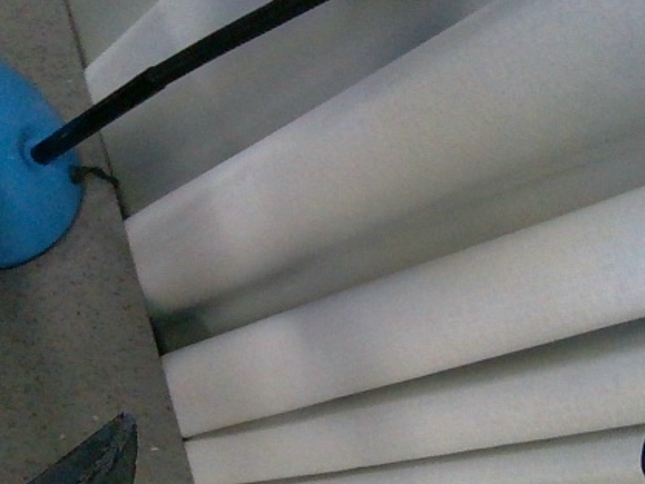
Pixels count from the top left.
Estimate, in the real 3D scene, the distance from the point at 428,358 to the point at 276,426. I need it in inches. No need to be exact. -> 5 in
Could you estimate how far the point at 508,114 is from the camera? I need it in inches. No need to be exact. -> 10 in
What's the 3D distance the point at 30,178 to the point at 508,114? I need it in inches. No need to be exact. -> 11 in
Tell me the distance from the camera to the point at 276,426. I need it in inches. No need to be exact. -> 14 in
